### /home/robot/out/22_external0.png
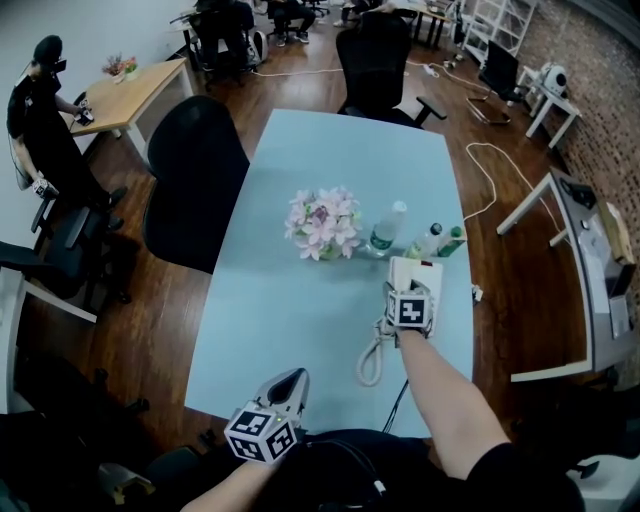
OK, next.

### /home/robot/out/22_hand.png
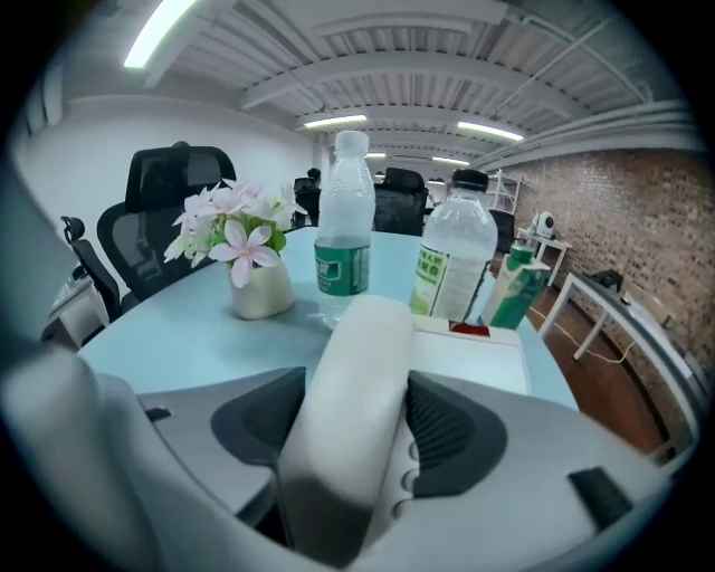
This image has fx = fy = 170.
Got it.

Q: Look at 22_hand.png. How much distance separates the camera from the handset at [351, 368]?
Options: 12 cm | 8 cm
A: 8 cm
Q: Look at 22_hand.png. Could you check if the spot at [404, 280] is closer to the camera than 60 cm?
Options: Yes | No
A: Yes
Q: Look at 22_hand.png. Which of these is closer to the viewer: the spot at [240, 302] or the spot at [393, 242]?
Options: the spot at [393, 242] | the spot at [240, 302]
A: the spot at [240, 302]
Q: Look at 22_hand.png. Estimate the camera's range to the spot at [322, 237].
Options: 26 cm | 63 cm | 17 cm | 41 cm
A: 17 cm
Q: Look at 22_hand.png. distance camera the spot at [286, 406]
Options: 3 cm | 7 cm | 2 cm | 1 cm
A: 7 cm
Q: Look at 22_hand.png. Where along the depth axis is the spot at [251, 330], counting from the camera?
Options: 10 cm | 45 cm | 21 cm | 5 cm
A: 21 cm
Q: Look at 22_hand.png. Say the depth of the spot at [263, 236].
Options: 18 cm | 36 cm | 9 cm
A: 18 cm
